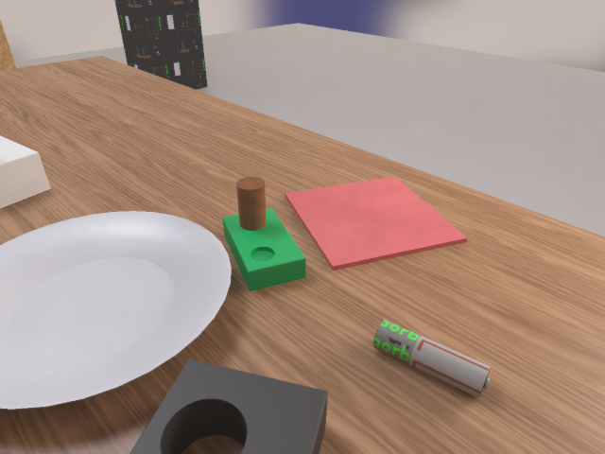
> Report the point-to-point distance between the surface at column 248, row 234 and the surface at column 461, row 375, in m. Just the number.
0.143
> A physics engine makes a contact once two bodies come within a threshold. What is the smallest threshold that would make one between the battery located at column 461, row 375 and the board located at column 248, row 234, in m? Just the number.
0.059
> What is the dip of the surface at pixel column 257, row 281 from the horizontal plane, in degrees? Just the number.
90
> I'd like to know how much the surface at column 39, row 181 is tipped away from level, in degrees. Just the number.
90
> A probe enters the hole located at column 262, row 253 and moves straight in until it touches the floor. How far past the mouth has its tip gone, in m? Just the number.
0.003
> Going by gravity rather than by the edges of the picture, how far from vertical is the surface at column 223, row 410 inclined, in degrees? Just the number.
0
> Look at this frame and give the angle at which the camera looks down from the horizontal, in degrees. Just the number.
33
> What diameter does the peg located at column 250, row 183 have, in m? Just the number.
0.017
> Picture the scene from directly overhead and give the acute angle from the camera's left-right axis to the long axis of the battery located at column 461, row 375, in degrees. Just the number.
34
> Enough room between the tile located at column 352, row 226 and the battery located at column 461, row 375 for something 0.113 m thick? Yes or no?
No
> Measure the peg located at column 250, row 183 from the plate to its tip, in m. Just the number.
0.029
